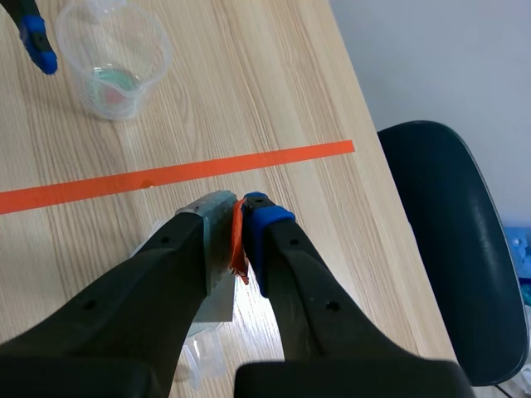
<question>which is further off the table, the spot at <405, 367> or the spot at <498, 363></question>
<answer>The spot at <405, 367>.</answer>
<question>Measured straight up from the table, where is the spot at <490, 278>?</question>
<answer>~5.0cm.</answer>
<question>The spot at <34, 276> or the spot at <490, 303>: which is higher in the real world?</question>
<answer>The spot at <490, 303>.</answer>
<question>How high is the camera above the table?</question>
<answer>~36.1cm.</answer>
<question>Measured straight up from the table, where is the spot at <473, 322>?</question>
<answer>~1.6cm.</answer>
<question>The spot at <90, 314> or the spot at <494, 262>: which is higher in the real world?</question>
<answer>The spot at <90, 314>.</answer>
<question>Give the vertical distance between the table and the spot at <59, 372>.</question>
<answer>~30.6cm.</answer>
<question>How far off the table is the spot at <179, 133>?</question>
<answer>~0.0cm.</answer>
